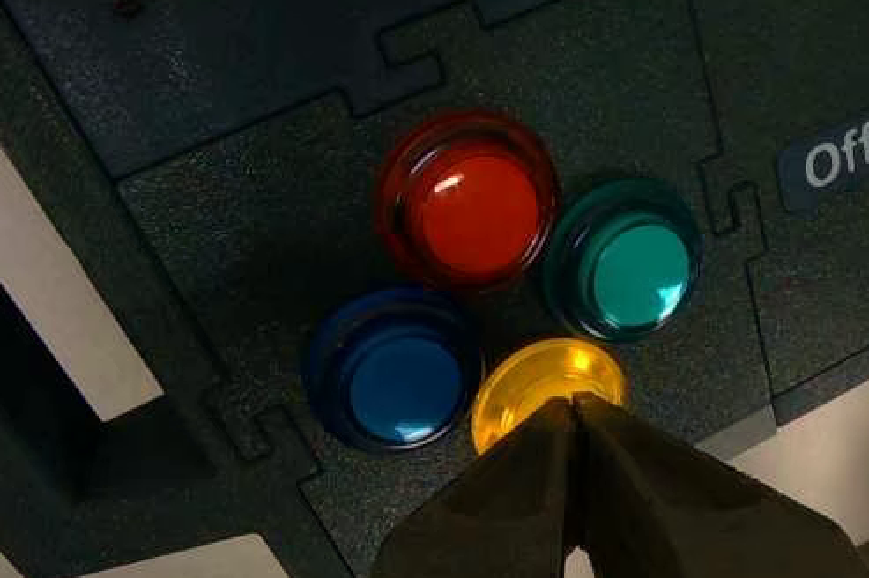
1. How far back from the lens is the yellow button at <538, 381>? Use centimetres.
Approximately 14.4 centimetres
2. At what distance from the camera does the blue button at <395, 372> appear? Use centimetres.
Approximately 13.0 centimetres
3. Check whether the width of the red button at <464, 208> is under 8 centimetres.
Yes
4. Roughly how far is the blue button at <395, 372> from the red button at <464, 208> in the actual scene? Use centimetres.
Approximately 3.1 centimetres
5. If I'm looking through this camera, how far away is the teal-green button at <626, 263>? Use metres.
Approximately 0.137 metres
